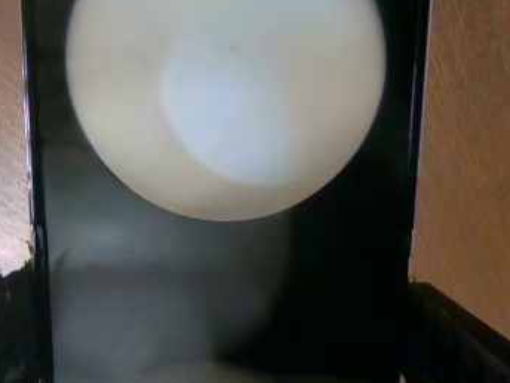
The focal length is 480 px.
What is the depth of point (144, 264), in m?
0.09
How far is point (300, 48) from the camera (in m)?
0.08
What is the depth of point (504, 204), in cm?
29.4
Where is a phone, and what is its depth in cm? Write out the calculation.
Location: (254, 300)
Edge pixels: (28, 135), (418, 135)
Span in the image = 418 - 28 = 390 px
Real span ≈ 6.9 cm
Distance from the camera = focal length × real span / span in the image = 480 × 6.9 / 390 = 8.5 cm
